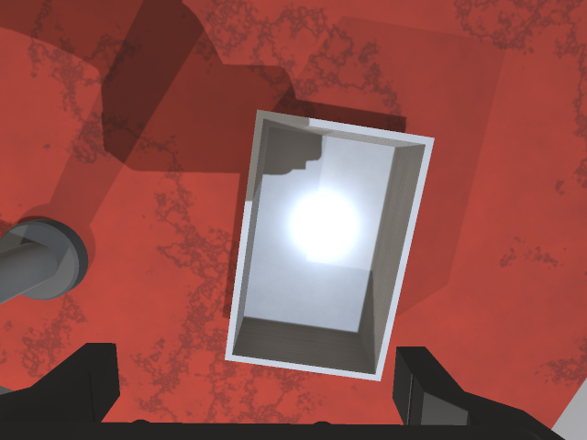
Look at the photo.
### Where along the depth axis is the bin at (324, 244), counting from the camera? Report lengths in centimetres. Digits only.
38.0

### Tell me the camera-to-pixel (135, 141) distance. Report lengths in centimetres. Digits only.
36.2

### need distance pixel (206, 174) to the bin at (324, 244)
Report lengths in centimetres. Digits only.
15.2

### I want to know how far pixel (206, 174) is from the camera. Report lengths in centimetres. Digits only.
36.9

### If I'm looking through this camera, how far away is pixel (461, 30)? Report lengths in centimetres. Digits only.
34.4

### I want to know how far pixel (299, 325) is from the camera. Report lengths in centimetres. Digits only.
39.8

